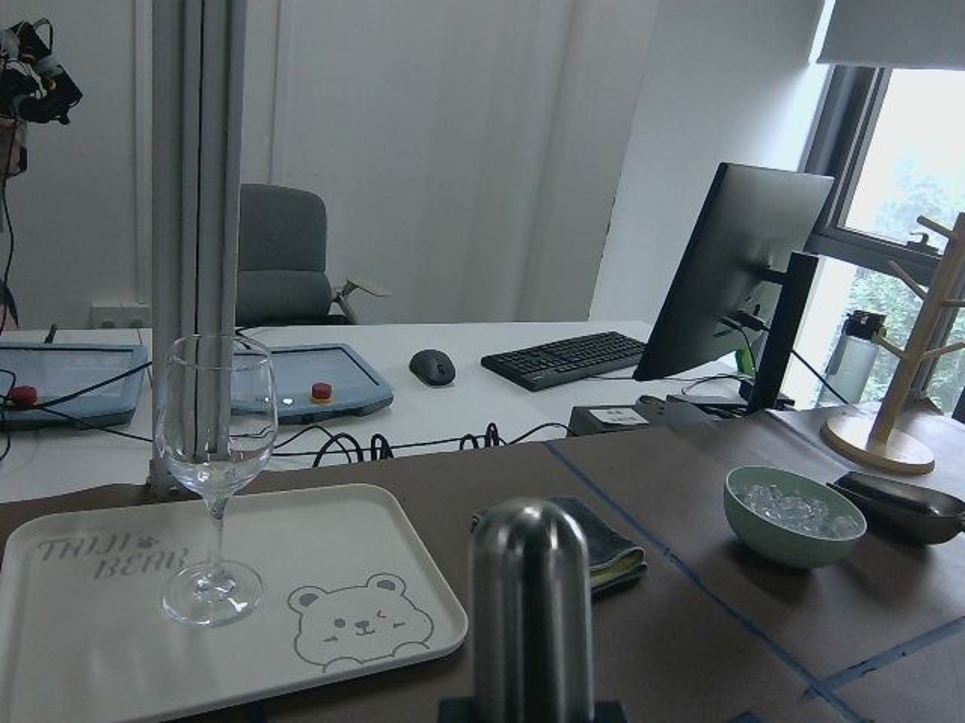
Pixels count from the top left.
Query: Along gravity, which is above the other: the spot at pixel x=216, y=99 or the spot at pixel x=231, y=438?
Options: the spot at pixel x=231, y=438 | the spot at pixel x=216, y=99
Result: the spot at pixel x=216, y=99
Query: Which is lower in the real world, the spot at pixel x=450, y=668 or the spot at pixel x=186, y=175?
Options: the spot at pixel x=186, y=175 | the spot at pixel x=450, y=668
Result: the spot at pixel x=450, y=668
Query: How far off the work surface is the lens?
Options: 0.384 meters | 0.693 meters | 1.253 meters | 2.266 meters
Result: 0.384 meters
